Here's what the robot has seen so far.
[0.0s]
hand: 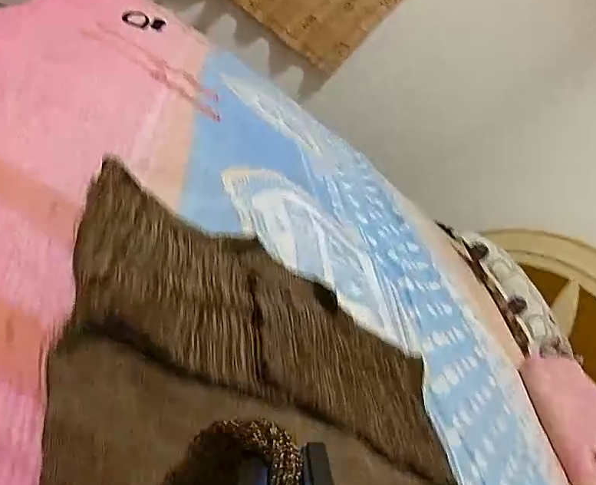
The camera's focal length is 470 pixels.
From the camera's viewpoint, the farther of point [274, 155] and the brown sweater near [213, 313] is point [274, 155].
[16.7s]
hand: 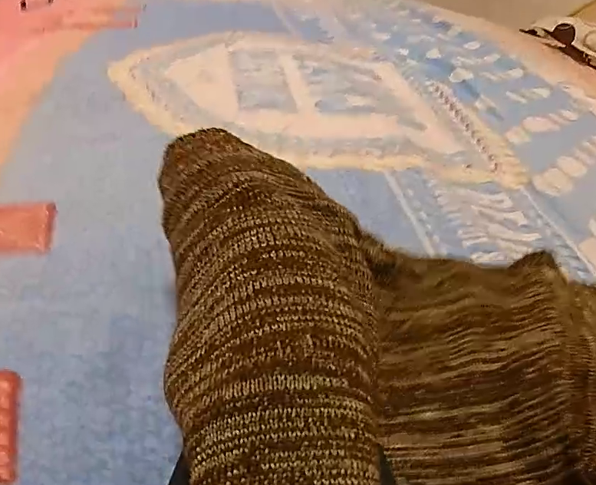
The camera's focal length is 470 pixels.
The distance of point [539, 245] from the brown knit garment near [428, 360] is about 18.2 centimeters.
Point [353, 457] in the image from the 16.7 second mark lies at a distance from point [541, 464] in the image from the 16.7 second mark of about 9.4 centimeters.
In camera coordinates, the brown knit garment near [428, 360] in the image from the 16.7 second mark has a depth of 16.4 centimeters.
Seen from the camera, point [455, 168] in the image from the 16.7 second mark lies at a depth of 36.3 centimeters.
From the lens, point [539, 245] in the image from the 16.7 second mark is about 29.7 centimeters away.
